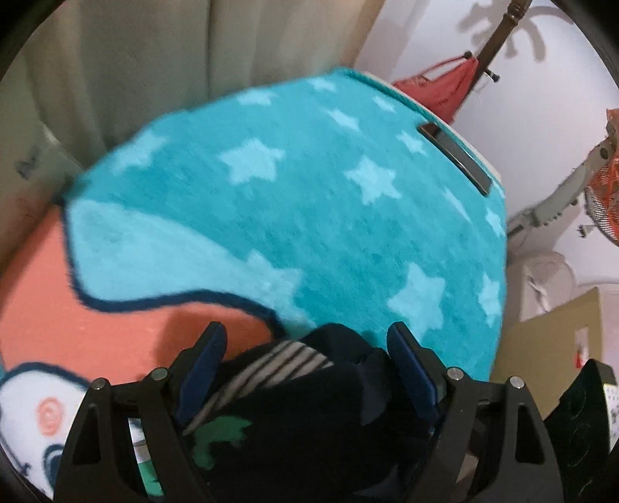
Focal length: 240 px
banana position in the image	Not in the image
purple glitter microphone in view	No
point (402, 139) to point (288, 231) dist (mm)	227
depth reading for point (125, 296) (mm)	108
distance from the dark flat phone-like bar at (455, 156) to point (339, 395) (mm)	371
